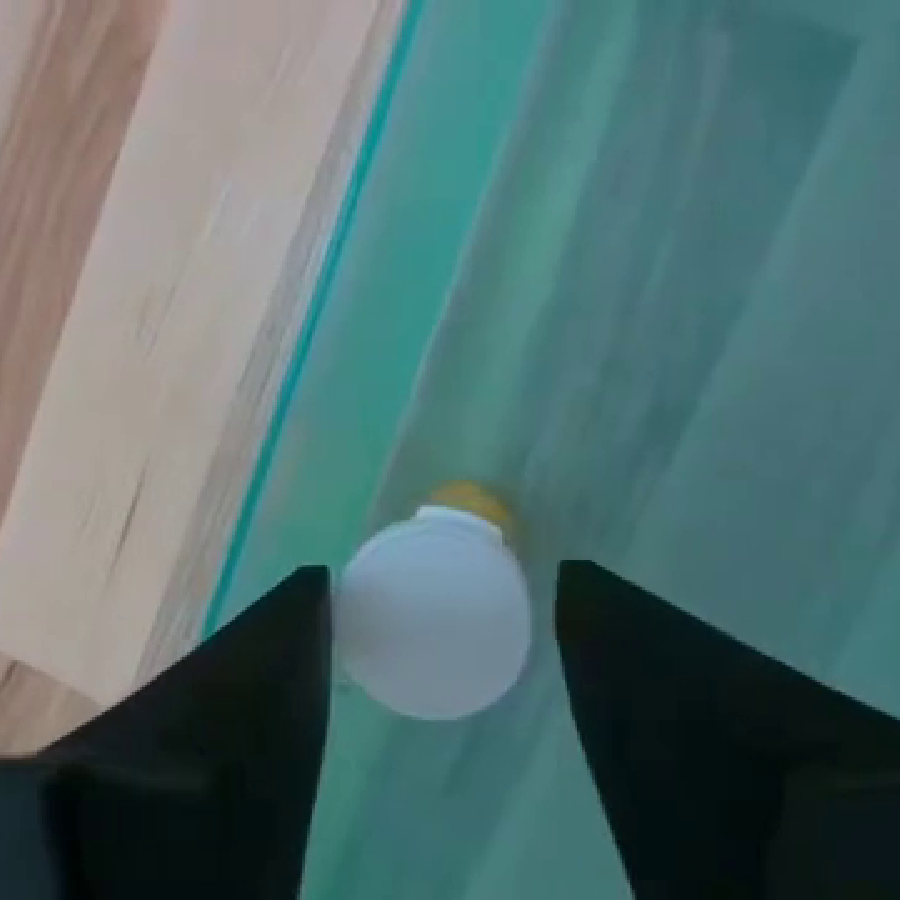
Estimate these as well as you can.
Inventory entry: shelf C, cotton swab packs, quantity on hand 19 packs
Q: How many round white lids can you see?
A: There is one round white lid.
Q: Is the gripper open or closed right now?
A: It is open.
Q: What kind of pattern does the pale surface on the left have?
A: It has a streaky wood grain pattern.
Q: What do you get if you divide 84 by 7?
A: 12
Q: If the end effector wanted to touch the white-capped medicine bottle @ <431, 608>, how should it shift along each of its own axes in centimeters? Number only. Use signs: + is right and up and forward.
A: [-0.1, -0.3, 0.3]
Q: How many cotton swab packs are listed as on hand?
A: 19 packs
